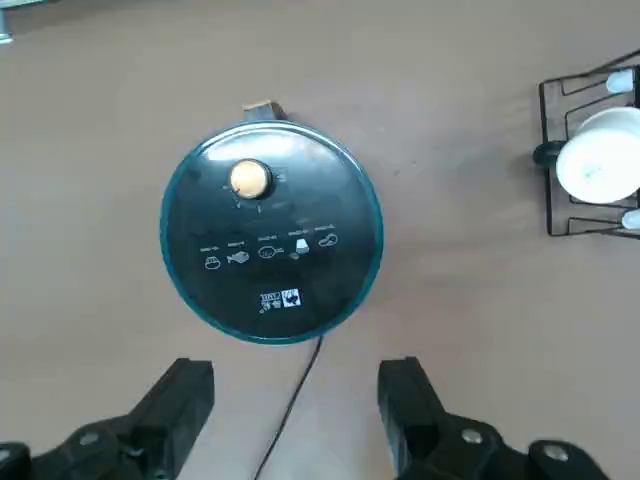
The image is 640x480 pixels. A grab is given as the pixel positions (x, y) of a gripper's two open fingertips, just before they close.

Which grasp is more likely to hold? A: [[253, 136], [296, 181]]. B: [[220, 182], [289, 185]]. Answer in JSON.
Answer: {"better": "B", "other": "slips"}

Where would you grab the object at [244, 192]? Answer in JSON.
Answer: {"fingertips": [[254, 211], [255, 150]]}

